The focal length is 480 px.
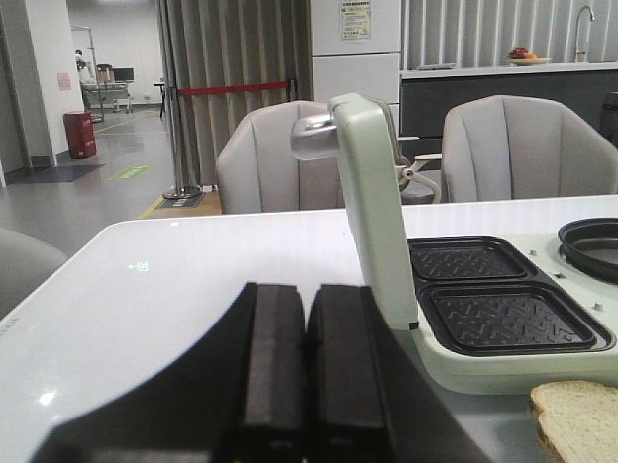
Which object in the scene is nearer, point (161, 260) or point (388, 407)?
point (388, 407)

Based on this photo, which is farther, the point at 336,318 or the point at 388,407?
the point at 336,318

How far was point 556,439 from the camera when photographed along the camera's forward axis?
0.315m

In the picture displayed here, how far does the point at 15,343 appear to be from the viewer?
0.536m

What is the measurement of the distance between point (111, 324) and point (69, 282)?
0.162 metres

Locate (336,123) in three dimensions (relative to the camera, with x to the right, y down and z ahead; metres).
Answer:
(0.020, -0.081, 0.358)

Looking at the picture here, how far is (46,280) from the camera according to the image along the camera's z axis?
724 millimetres

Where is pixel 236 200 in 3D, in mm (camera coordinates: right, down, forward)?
(-212, -91, 1413)

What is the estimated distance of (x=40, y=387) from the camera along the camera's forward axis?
0.462 metres

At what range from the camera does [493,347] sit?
1.256ft

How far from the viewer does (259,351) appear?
9.0cm

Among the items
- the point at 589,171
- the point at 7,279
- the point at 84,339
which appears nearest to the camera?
the point at 84,339

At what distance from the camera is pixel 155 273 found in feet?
2.290

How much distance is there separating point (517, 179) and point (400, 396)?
145.7 centimetres

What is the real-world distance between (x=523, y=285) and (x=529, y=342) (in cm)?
9.7

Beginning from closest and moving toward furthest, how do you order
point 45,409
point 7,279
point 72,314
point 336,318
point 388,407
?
point 388,407 → point 336,318 → point 45,409 → point 72,314 → point 7,279

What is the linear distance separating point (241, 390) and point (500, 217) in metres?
0.852

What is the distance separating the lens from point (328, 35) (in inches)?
119.99

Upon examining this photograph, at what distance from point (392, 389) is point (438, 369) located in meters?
0.323

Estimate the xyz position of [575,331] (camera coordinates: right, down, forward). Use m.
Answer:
(0.220, 0.082, 0.408)

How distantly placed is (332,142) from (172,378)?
0.303 metres

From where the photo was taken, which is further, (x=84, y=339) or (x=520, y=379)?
(x=84, y=339)

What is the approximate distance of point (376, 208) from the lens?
329 millimetres
